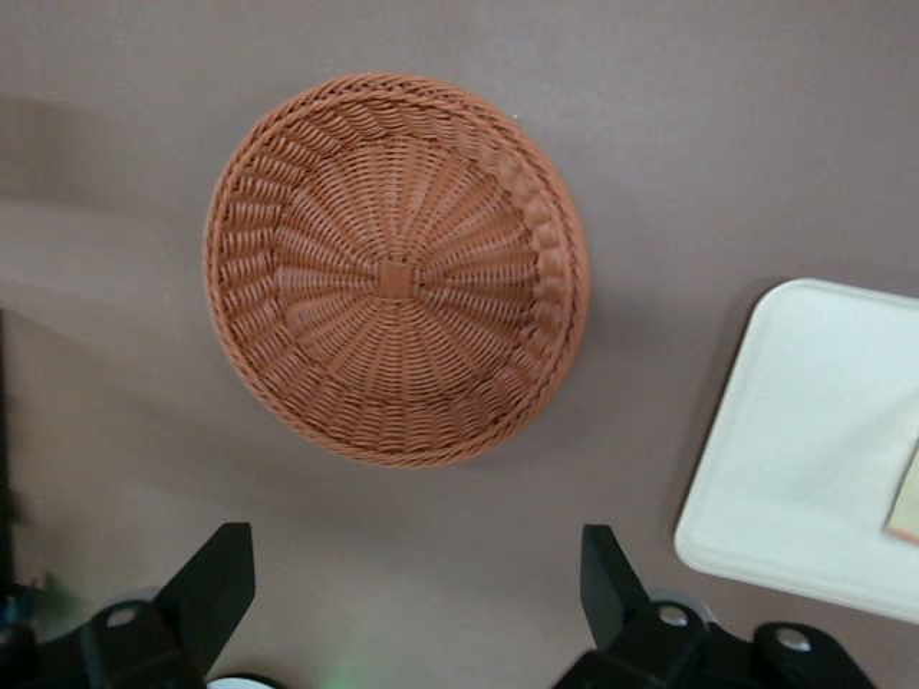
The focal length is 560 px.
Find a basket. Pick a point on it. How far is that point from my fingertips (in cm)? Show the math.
Where the fingertips would meet: pixel (422, 530), depth ≈ 16.3 cm
Basket: pixel (397, 257), depth ≈ 44.6 cm
Forward = object depth - fingertip depth = 44.6 - 16.3 = 28.3 cm
Right of the fingertips ≈ -4.1 cm
Down from the fingertips ≈ -12.8 cm
Total distance = √(forward² + right² + down²) = √(28.3² + (-4.1)² + (-12.8)²) = 31.3 cm
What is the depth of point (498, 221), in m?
0.425
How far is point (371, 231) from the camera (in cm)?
44.4
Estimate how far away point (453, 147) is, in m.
0.412
